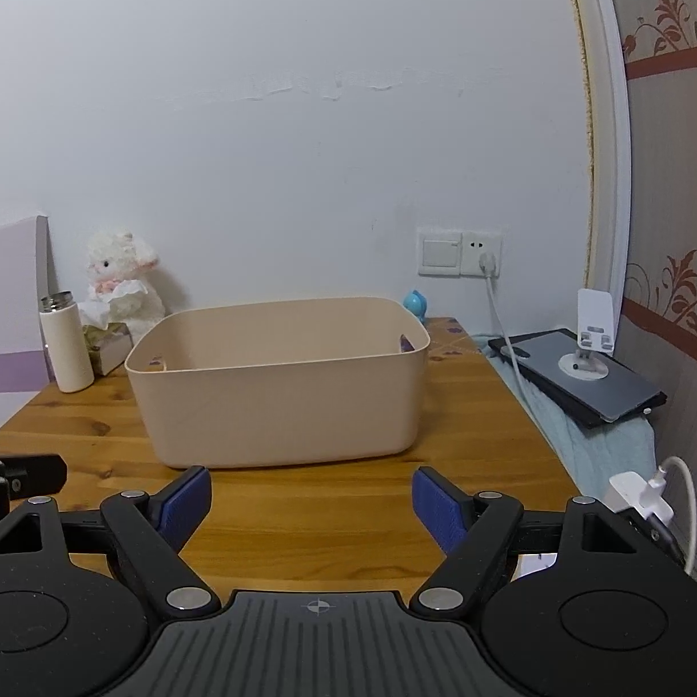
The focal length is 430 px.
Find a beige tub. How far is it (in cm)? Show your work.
Pixel: (309, 379)
Opposite edges: (134, 392), (423, 373)
Apparent size = sqrt((423 - 134)**2 + (392 - 373)**2) = 290 px
True size ~ 26.2 cm
Depth = focal length * true size / apparent size = 430 * 26.2 / 290 = 38.8 cm
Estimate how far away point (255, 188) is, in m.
0.740
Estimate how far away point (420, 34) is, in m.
0.594
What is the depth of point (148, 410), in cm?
37.1
